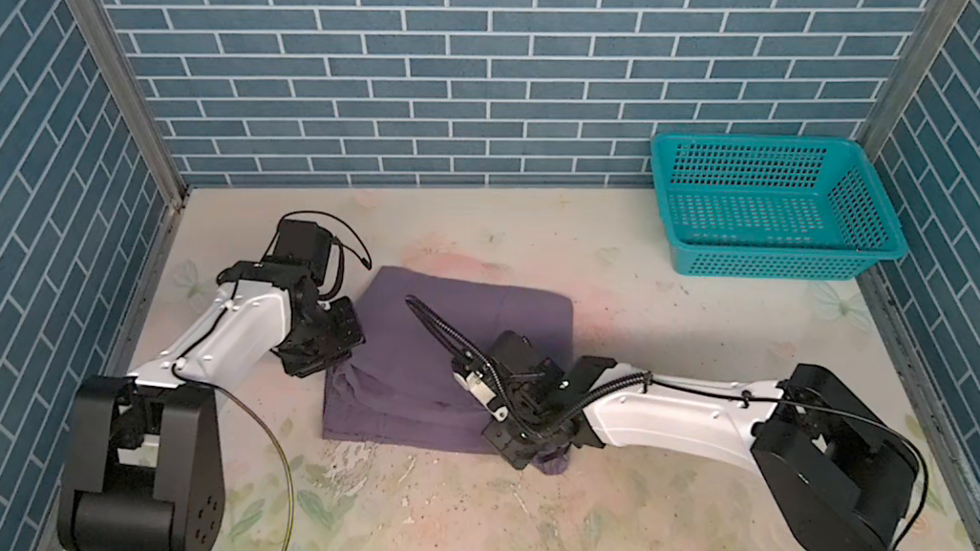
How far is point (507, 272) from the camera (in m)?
1.120
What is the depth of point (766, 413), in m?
0.518
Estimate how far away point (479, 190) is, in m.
1.256
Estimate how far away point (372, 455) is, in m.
0.928
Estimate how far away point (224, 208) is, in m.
1.232
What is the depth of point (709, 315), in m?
1.082
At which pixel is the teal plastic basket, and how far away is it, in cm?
(767, 185), 122.8 cm
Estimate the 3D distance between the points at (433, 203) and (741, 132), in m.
0.535
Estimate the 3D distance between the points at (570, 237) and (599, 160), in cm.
15.6
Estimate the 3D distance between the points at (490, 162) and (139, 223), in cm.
59.9
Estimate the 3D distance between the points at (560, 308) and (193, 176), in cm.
69.6
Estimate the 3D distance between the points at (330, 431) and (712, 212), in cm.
72.7
